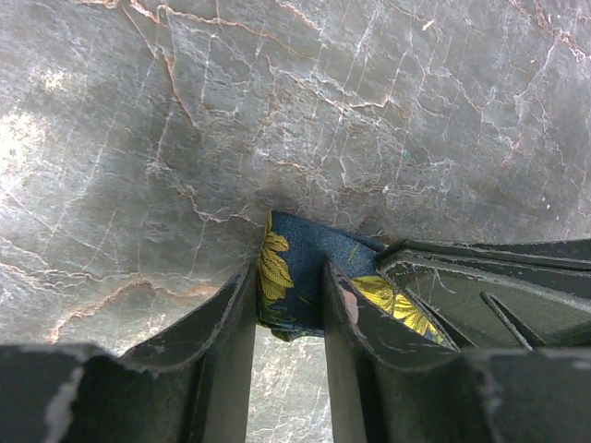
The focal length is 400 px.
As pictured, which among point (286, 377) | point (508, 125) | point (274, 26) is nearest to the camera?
point (274, 26)

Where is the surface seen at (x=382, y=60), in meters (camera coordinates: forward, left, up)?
(0.165, -0.036, 0.067)

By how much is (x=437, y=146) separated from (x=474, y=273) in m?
0.075

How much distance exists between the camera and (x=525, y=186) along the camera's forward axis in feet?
0.731

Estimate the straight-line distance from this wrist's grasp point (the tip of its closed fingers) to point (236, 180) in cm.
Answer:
4.0

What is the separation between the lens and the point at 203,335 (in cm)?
8.2

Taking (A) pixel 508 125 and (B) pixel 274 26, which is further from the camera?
(A) pixel 508 125

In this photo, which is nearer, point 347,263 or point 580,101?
point 347,263

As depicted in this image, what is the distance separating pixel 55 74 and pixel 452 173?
17.0 cm

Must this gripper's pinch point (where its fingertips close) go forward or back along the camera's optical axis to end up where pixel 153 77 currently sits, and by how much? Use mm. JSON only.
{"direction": "back", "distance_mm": 19}

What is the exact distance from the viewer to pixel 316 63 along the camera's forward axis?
0.503 ft

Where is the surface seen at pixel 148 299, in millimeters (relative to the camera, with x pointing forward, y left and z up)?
(147, 55, -29)

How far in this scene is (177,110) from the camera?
0.136 metres

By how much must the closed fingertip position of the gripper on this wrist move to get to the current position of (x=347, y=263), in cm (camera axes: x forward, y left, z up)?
(0.4, -2.3, 0.3)

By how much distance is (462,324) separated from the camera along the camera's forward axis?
0.152m

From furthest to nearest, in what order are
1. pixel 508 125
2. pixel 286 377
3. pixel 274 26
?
pixel 508 125 → pixel 286 377 → pixel 274 26

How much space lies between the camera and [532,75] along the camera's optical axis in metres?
0.205

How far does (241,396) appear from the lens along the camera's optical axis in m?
0.097

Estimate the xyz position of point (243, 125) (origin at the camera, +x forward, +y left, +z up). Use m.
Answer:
(0.147, 0.019, 0.036)

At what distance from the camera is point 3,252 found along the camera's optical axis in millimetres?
124

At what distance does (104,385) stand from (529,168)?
24.1 centimetres

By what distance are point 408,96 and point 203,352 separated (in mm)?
146

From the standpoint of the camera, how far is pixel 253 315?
12.7cm

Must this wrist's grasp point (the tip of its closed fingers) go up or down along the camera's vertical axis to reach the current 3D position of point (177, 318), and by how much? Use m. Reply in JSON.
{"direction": "down", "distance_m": 0.019}

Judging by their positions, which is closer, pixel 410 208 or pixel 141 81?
pixel 141 81

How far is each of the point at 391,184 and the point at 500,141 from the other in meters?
0.071
